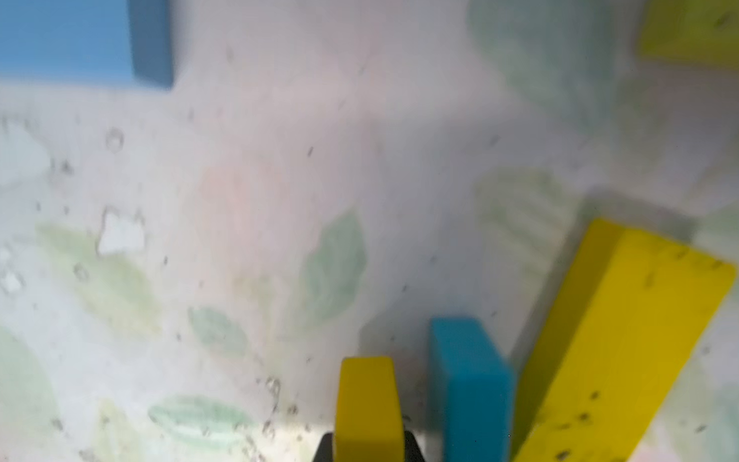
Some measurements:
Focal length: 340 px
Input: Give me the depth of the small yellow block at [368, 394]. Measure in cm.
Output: 7.9 centimeters
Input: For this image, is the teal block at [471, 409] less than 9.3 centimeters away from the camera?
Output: yes
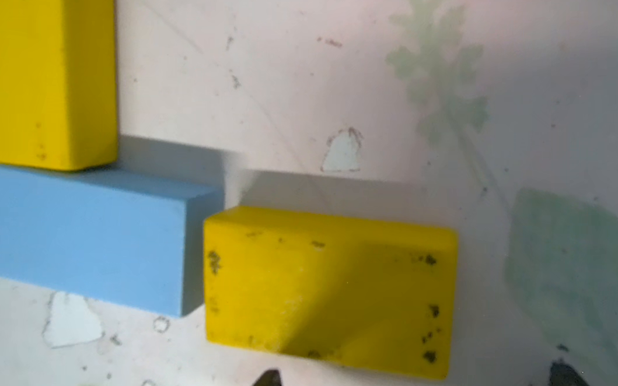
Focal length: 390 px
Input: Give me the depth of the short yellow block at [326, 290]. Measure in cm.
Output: 9.3 centimeters
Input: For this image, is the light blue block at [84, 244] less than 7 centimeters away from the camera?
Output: no
